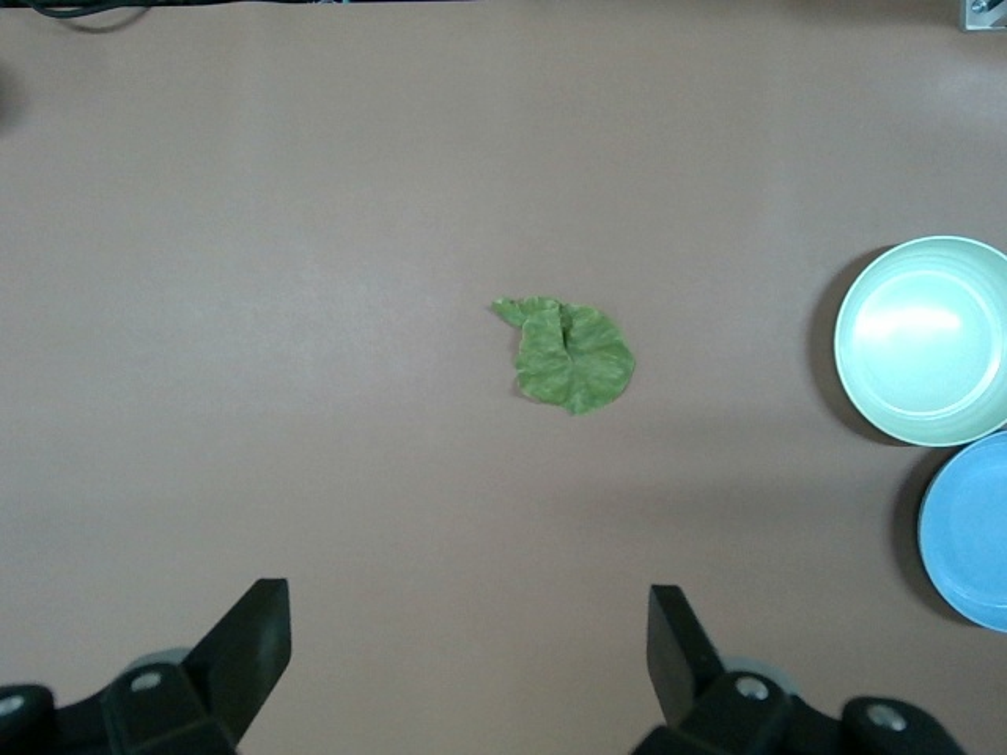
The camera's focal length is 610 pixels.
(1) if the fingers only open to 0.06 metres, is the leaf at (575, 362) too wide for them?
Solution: yes
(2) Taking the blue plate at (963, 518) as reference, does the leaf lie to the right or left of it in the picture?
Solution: left
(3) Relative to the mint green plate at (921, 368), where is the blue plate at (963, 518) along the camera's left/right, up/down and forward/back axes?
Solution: 0.04 metres to the right / 0.15 metres down / 0.00 metres forward
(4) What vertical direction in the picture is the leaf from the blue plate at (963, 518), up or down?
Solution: up
